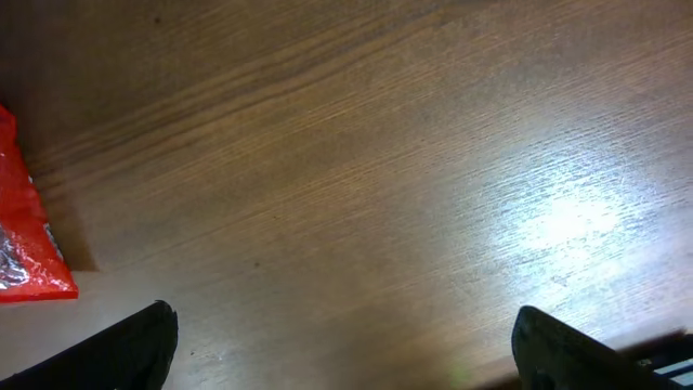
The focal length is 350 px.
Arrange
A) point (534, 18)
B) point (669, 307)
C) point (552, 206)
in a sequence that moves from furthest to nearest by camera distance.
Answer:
point (669, 307) → point (552, 206) → point (534, 18)

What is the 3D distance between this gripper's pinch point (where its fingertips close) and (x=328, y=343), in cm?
23.2

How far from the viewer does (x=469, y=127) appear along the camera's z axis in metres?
0.255

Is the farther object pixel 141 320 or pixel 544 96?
pixel 544 96

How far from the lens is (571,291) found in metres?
0.291

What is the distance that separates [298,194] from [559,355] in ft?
0.703

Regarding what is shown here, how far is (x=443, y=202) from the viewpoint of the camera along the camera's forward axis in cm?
27.1

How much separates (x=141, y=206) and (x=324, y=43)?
18.7 cm

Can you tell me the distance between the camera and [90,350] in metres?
0.066

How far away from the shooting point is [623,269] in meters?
0.286

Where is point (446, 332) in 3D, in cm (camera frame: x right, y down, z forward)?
(8.9, 11.9, 30.2)

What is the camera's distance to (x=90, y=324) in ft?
0.993

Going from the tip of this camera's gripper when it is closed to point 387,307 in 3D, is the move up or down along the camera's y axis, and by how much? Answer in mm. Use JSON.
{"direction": "down", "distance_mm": 60}

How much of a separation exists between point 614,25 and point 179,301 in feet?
1.273

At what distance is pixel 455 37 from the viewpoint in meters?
0.239

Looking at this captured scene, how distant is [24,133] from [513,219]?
37.7 cm

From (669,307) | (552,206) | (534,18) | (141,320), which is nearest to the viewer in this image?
(141,320)

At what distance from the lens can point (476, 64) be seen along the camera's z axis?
244 mm

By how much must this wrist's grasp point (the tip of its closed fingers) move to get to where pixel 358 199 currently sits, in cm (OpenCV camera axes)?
(1.2, -3.0, 17.6)

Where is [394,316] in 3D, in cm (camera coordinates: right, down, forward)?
(4.4, 10.4, 29.8)

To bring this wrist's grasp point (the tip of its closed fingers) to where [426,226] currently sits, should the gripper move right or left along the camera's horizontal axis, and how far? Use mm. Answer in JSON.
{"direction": "right", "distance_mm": 65}

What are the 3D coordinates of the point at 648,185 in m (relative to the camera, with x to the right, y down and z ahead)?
(0.234, -0.006, 0.267)

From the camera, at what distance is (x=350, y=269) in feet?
0.940

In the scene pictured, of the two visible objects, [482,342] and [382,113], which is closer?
[382,113]

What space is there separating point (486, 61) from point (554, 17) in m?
0.052

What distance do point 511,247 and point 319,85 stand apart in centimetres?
19.6
